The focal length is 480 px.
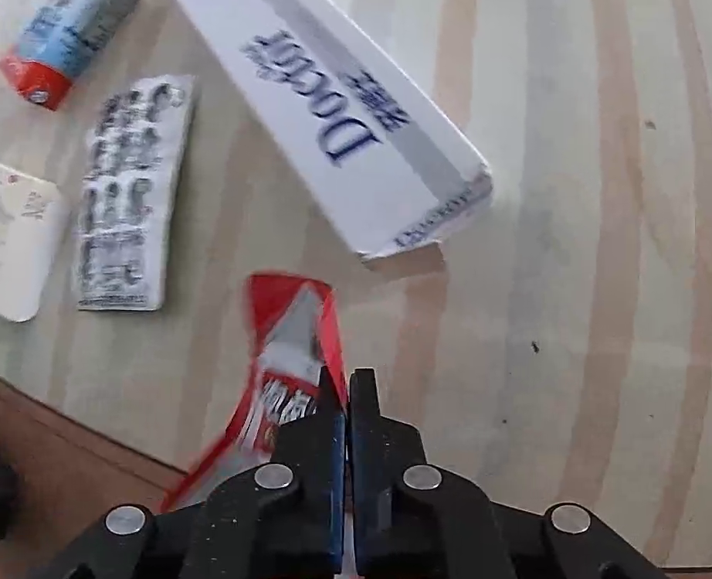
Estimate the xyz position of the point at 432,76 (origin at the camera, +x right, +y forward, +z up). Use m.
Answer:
(0.029, 0.166, 0.080)

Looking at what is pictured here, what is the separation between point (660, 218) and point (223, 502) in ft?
0.506

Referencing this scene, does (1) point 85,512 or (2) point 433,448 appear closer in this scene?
(2) point 433,448

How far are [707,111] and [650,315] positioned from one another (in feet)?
0.277

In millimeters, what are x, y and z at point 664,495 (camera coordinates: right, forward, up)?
(103, 125, -71)

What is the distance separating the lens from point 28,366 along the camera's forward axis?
0.207 meters

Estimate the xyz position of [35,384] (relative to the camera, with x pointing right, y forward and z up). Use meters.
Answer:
(-0.166, 0.205, -0.053)

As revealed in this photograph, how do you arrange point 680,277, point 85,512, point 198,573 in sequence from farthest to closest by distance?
point 85,512 → point 680,277 → point 198,573

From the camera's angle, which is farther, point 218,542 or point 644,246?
point 644,246

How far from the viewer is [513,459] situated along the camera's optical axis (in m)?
0.140

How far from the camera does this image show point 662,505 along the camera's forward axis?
0.409 ft

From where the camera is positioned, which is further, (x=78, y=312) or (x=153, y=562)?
(x=78, y=312)

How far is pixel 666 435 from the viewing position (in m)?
0.128

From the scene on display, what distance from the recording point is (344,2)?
0.180 meters

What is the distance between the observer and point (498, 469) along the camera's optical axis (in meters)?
0.141

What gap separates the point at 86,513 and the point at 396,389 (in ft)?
0.548

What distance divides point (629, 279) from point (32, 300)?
265mm

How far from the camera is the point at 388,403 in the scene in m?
0.154

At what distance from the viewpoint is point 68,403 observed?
0.643 feet

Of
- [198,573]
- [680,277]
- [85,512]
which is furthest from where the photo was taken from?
[85,512]

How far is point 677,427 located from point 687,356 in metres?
0.024

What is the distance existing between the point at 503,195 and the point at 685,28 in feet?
0.384

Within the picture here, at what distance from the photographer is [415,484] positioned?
0.077m
